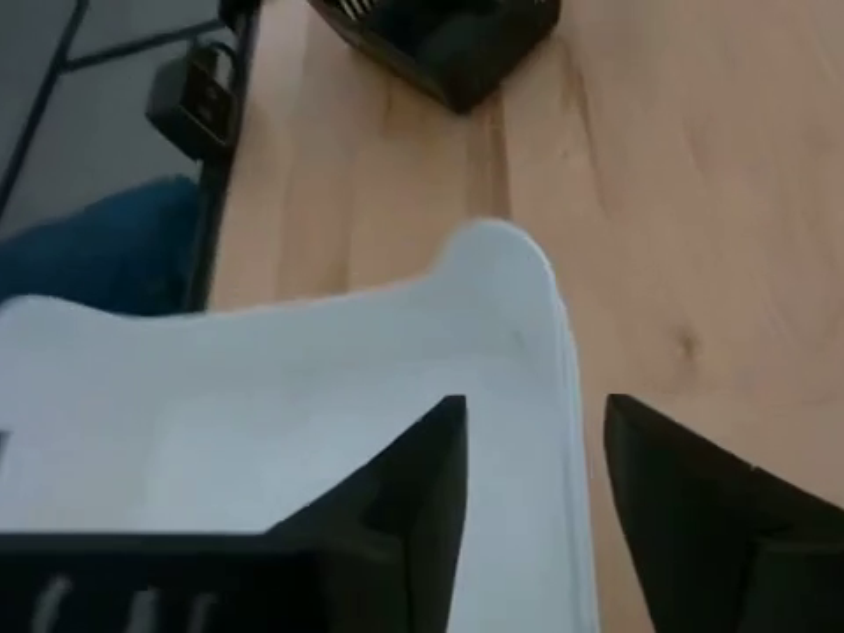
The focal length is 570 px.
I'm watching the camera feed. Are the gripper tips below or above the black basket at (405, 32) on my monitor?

below

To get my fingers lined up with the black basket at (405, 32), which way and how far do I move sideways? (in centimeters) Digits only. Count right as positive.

-6.2

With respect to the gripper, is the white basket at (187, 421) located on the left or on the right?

left

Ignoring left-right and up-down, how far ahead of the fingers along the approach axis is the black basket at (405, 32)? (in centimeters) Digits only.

32.5

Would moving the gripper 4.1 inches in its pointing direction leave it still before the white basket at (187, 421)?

yes

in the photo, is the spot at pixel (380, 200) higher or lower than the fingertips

higher

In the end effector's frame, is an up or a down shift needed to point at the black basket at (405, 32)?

up

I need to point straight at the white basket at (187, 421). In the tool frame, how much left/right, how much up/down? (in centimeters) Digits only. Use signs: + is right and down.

-16.1, 9.5

